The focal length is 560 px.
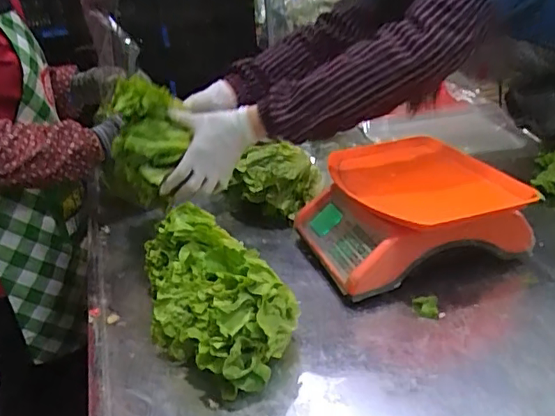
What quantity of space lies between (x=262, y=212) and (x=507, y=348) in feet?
1.603

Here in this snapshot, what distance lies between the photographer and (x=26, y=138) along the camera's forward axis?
0.909 meters

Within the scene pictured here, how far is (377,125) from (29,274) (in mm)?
826

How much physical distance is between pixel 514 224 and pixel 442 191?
0.390ft

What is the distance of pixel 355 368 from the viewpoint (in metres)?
0.671

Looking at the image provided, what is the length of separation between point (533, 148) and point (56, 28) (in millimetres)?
1738

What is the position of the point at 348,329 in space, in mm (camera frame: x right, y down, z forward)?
(94, 162, 743)

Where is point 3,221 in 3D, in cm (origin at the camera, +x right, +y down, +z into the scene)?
(-51.1, 2.6, 101.8)

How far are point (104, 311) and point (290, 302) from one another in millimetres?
303

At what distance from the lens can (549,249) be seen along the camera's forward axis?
0.898 meters

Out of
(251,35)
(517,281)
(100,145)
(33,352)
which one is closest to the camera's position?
(517,281)

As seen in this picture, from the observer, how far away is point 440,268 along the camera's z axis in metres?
0.810

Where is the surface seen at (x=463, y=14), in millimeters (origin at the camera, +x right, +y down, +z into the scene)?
(266, -278, 808)

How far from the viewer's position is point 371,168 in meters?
0.917

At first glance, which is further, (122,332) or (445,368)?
(122,332)

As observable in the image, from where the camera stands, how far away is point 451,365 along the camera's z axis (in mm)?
661

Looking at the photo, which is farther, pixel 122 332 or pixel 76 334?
pixel 76 334

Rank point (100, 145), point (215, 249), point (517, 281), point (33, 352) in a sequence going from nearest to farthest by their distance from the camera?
1. point (215, 249)
2. point (517, 281)
3. point (100, 145)
4. point (33, 352)

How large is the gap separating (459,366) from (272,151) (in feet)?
1.694

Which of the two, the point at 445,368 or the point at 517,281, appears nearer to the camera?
the point at 445,368

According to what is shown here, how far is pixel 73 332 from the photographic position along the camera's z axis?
3.982 ft

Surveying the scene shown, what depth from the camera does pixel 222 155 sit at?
87.8 centimetres

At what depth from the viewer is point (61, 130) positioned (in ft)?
3.119
